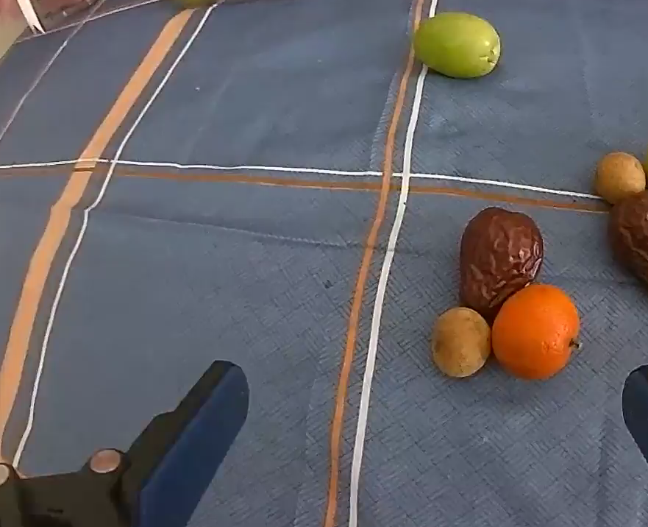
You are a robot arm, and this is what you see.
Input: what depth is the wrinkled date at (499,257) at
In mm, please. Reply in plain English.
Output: Seen from the camera, the wrinkled date at (499,257) lies at a depth of 159 millimetres.
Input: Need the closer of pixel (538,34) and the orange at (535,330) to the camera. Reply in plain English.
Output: The nearer to the camera, of pixel (538,34) and the orange at (535,330), is the orange at (535,330).
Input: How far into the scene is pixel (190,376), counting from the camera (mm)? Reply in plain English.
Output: The distance from the camera to pixel (190,376) is 198 millimetres.
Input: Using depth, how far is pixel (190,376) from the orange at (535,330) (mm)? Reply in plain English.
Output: Measured in 3D, the distance from pixel (190,376) to the orange at (535,330) is 148 millimetres.
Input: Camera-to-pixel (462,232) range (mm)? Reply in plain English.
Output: Pixel (462,232) sits 194 millimetres from the camera.
